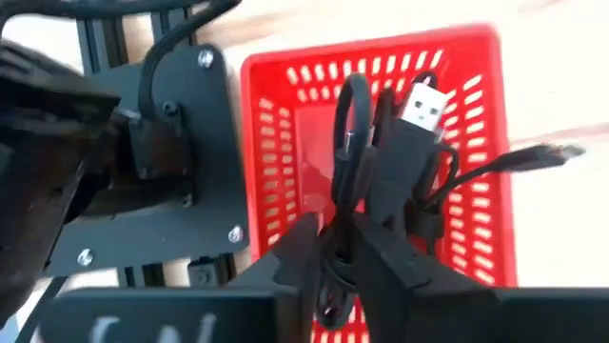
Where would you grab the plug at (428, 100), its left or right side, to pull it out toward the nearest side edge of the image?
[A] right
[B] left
[A] right

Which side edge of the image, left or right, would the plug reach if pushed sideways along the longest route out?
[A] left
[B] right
[A] left

